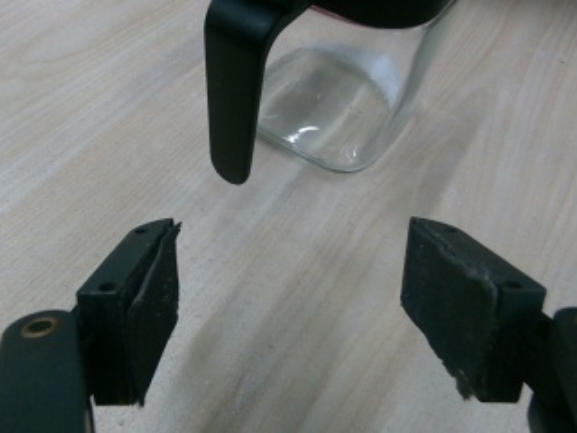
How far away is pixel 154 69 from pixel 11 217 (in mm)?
96

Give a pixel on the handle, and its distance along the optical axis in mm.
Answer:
(231, 89), 107 mm

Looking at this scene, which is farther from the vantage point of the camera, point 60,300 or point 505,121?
point 505,121

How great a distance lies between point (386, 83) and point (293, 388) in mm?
148

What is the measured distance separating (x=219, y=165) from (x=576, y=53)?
8.30 inches

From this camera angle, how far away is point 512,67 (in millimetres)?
210

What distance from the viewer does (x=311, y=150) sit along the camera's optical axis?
0.169m

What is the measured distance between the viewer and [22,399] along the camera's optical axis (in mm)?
48

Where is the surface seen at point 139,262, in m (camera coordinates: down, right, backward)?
(0.009, -0.029, -0.074)

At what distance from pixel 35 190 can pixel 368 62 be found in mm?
167

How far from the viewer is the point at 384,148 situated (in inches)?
6.83

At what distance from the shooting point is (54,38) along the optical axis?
0.647 feet

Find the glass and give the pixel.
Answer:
(339, 109)

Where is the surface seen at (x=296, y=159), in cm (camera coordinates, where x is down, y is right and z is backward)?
(-2.4, 0.3, -16.7)

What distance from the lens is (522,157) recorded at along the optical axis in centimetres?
17.8

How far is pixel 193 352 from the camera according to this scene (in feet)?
0.402

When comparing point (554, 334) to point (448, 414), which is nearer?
point (554, 334)

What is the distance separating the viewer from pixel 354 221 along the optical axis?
153mm

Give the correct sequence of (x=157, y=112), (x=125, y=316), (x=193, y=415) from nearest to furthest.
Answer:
(x=125, y=316) < (x=193, y=415) < (x=157, y=112)
